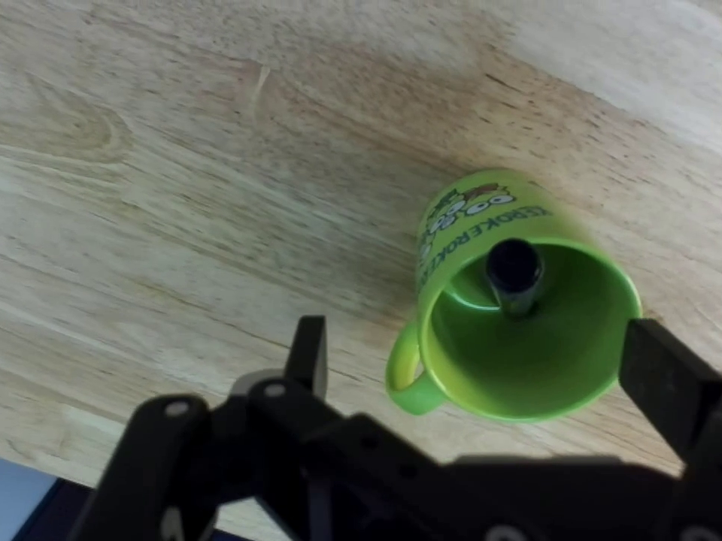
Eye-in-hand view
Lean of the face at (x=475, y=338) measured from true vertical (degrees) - 3°
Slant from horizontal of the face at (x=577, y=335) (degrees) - 87°
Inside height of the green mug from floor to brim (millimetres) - 86mm
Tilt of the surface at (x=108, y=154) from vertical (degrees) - 90°
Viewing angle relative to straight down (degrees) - 26°
